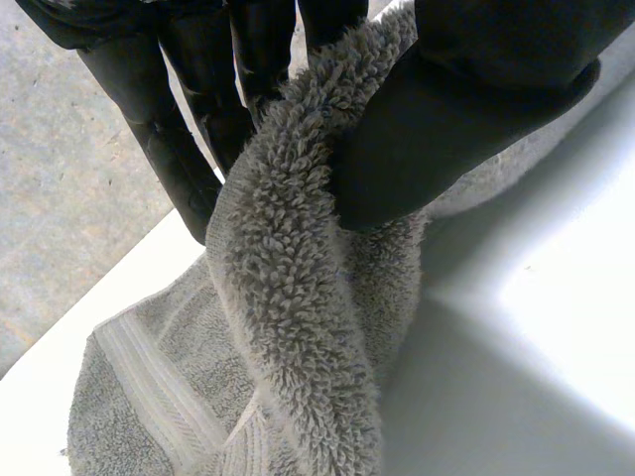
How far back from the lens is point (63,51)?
0.554 m
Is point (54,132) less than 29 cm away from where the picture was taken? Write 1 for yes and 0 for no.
0
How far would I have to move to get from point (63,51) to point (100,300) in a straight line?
0.366 m
